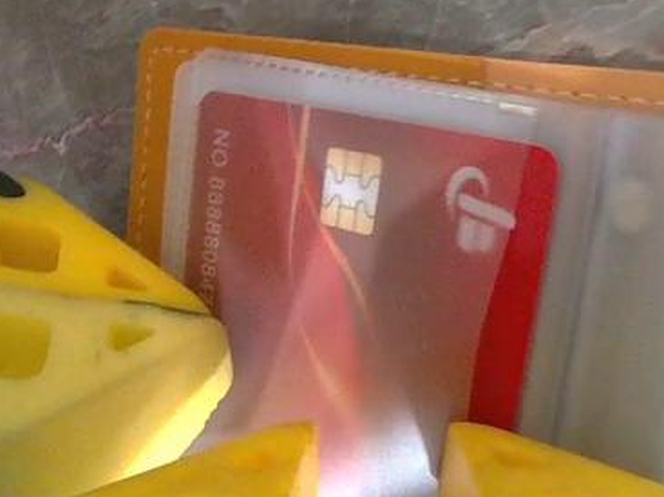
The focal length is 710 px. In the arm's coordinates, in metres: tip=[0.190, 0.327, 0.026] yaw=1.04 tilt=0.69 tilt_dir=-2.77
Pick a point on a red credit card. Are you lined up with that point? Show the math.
Red credit card: pixel (364, 250)
Going straight down, the gripper lands at: (393, 451)
Error right in the picture ≈ -0.003 m
Error up in the picture ≈ 0.027 m
Picture right, in the arm's axes = (cos(yaw), sin(yaw)) = (cos(1.04), sin(1.04)) = (0.506, 0.862)
Picture up, in the arm's axes = (-sin(yaw), cos(yaw)) = (-0.862, 0.506)
Move = error right × picture right + error up × picture up = -0.003 × (0.506, 0.862) + 0.027 × (-0.862, 0.506) = (-0.025, 0.011) m
Target = tip + move = (0.190, 0.327) + (-0.025, 0.011) = (0.165, 0.338) m
Length of the move = √((-0.025)² + 0.011²) = 0.027 m
Lined up (within 0.02 m)? 0.027 ≥ 0.02, so no
